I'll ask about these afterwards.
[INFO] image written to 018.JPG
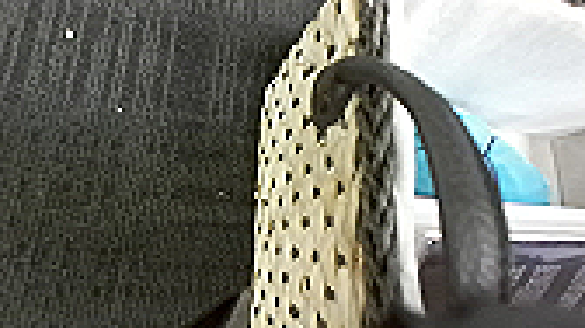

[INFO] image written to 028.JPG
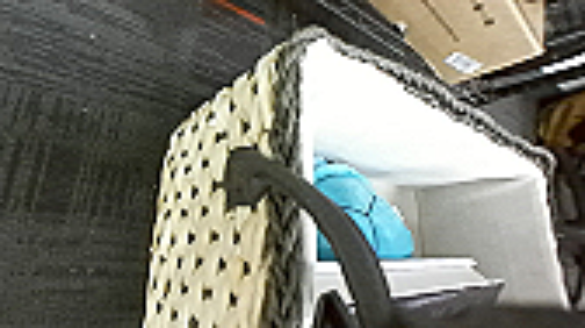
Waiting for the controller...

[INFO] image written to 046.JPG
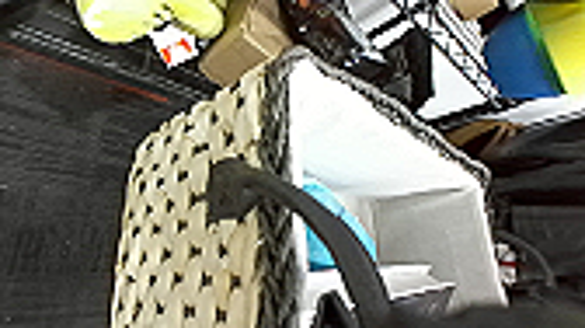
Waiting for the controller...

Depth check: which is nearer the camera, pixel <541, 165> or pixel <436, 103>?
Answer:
Pixel <541, 165> is closest.
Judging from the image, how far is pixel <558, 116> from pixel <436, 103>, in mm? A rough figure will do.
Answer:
Around 634 mm, point to point.
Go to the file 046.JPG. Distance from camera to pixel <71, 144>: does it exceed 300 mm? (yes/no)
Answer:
Yes.
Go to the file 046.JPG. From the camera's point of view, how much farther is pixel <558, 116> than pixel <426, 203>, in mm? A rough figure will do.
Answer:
Depth difference is 1079 mm.
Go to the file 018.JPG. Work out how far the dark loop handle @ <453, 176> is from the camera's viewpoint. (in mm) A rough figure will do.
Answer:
94 mm, roughly.
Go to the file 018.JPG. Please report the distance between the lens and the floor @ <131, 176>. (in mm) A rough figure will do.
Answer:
Maybe 245 mm.
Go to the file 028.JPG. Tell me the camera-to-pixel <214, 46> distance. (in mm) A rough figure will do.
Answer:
Roughly 542 mm.
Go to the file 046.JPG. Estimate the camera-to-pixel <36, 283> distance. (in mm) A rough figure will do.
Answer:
530 mm or so.
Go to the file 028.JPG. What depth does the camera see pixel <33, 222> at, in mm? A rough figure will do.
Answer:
Depth: 379 mm.
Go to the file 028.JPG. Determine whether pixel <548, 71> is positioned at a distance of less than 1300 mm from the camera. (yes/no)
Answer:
Yes.
